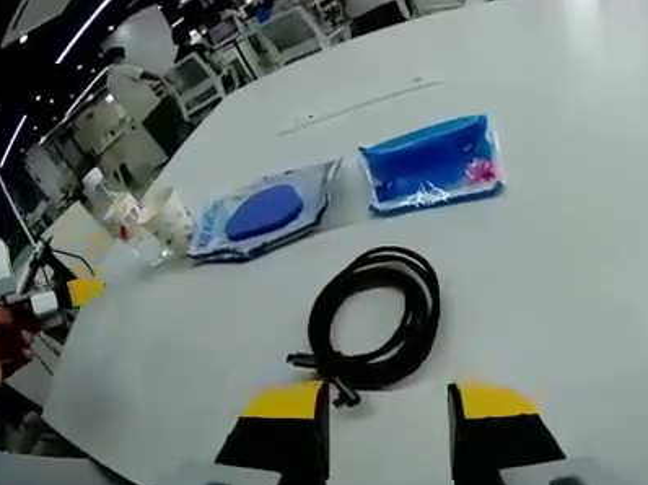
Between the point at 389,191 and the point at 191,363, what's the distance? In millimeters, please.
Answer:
264
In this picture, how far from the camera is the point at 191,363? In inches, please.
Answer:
12.4
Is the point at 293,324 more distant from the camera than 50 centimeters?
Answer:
no
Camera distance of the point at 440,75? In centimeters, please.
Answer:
49.9
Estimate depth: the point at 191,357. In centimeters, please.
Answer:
32.2
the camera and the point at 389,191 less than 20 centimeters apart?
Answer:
no
